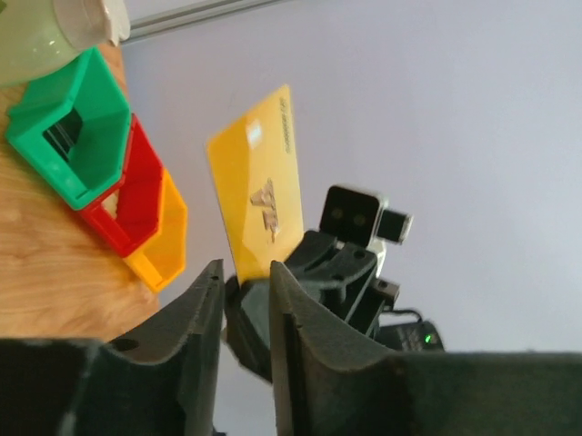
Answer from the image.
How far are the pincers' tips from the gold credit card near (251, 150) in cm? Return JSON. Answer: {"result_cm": 4.6}
